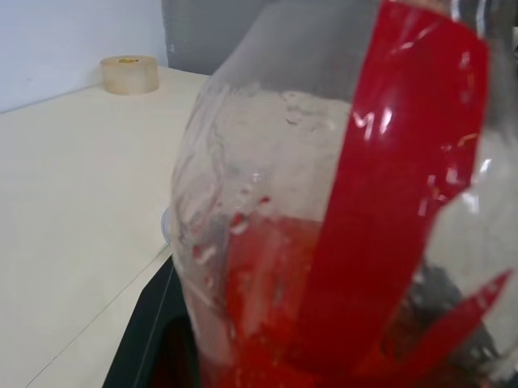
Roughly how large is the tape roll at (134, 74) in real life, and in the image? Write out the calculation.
Real size ~ 10.5 cm
Edges: (100, 76), (158, 74)
Size in pixels = sqrt((158 - 100)**2 + (76 - 74)**2) = 58 px
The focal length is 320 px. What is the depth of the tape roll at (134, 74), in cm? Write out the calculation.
Depth = focal length * real size / size in pixels = 320 * 10.5 / 58 = 57.9 cm
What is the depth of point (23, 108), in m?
0.509
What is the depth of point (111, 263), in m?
0.246
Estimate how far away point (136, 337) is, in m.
0.060
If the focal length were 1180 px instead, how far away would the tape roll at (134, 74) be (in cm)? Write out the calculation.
Depth = focal length * real size / size in pixels = 1180 * 10.5 / 58 = 213.6 cm
